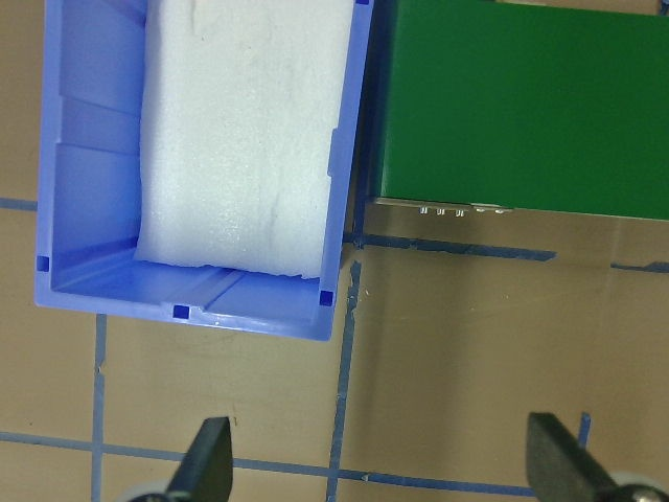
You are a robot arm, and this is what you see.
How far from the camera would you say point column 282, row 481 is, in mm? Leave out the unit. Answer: 488
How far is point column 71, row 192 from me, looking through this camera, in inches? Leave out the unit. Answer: 13.1
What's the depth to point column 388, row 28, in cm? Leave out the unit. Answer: 36.2
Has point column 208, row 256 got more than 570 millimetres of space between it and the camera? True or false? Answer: false
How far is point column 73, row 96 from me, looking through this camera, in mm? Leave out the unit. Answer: 323
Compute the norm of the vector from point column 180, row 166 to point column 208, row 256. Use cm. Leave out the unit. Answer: 8.0
